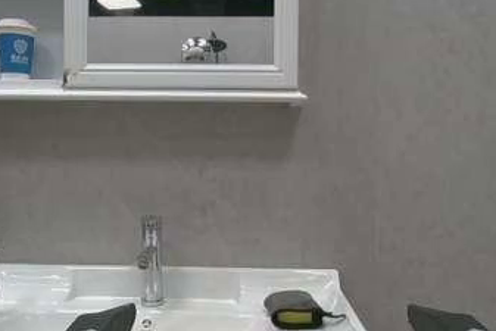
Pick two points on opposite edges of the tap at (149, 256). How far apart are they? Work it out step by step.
Physical span: about 19.9 cm
Endpoints: (148, 215), (151, 306)
Span in the image = sqrt((151 - 148)^2 + (306 - 215)^2) = 91 px
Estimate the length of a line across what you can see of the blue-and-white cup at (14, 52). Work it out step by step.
Physical span: about 12.5 cm
Endpoints: (14, 18), (14, 78)
Span in the image = 78 - 18 = 60 px
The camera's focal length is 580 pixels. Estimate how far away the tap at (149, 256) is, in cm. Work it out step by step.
Depth = focal length * physical span / span in the image = 580 * 19.9 / 91 = 126.8 cm
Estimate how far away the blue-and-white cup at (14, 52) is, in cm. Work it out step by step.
Depth = focal length * physical span / span in the image = 580 * 12.5 / 60 = 120.8 cm
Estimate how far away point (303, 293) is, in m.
1.183
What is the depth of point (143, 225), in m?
1.222
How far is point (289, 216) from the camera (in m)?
1.305
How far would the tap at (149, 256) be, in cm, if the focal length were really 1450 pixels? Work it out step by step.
Depth = focal length * physical span / span in the image = 1450 * 19.9 / 91 = 317.1 cm
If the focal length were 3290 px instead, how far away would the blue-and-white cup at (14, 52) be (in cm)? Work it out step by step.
Depth = focal length * physical span / span in the image = 3290 * 12.5 / 60 = 685.4 cm
